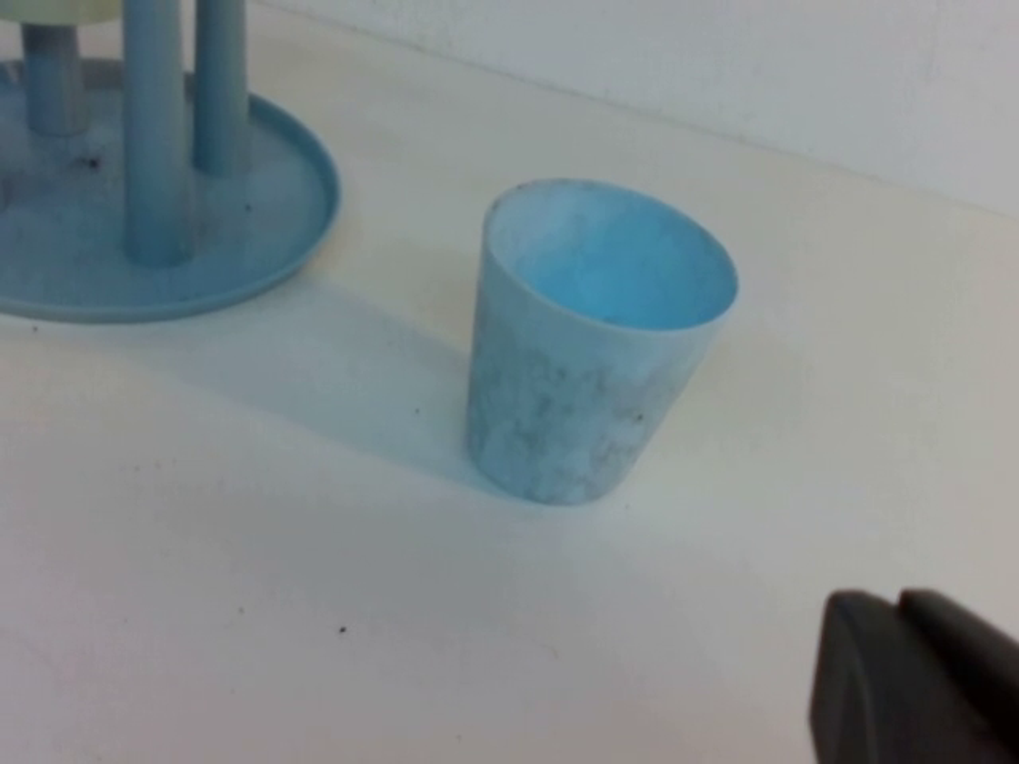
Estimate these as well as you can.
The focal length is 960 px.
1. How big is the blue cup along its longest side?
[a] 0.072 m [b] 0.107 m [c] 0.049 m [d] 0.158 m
b
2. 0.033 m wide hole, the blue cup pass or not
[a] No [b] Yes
a
